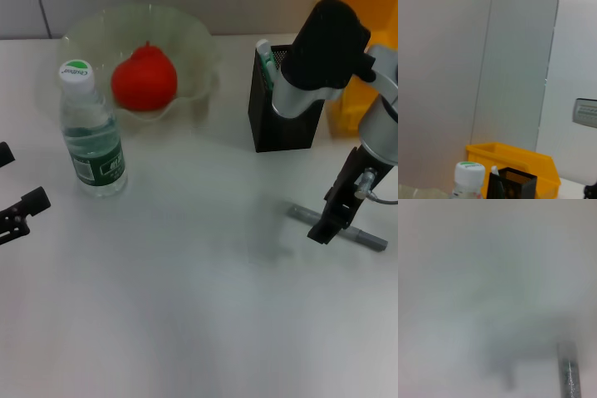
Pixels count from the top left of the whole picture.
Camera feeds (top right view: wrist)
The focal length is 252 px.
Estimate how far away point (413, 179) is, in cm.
54.7
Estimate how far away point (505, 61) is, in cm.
76.8
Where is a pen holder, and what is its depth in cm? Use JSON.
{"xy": [512, 185], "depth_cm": 46.9}
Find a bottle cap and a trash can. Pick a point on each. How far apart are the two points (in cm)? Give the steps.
Bottle cap: at (469, 174), depth: about 25.5 cm
Trash can: at (531, 160), depth: about 70.2 cm
Difference in the image plane: about 15.6 cm
Depth difference = 70.2 - 25.5 = 44.7 cm
Straight-line distance = sqrt(difference in the image plane^2 + depth difference^2) = sqrt(15.6^2 + 44.7^2) = 47.3 cm
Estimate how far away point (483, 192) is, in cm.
64.3
